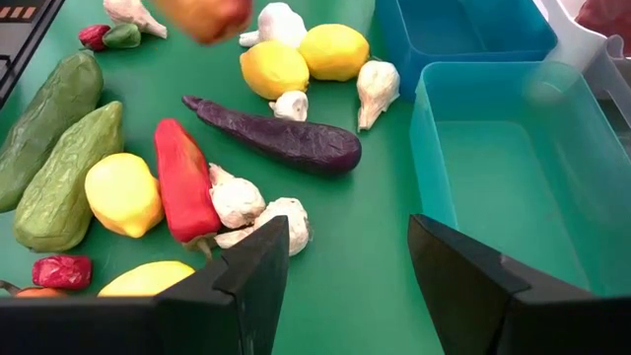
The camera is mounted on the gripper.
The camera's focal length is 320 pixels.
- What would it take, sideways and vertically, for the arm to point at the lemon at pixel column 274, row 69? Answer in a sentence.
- To point right at the lemon at pixel column 274, row 69, I need to shift 1.9 in left and 1.8 in up.
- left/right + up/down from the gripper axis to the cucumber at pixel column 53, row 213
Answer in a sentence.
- The in-plane displacement from the gripper axis to the cucumber at pixel column 53, row 213 amounts to 7.6 in left and 1.8 in down.
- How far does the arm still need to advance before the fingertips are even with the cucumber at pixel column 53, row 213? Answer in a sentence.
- The gripper's remaining advance to be level with the cucumber at pixel column 53, row 213 is 4.1 in.
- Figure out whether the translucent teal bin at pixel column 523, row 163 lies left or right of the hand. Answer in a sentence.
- The side of the gripper that the translucent teal bin at pixel column 523, row 163 is on is the right.
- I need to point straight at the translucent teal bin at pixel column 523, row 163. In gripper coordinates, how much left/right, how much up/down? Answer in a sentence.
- The sideways and vertical offset from the gripper's axis to the translucent teal bin at pixel column 523, row 163 is 6.8 in right and 1.2 in down.
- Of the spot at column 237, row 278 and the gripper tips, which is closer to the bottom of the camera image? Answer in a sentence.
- The spot at column 237, row 278 is closer to the bottom edge than the gripper tips.
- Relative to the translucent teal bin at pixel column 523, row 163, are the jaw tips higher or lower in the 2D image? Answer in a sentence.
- In the 2D image, the jaw tips appear lower than the translucent teal bin at pixel column 523, row 163.
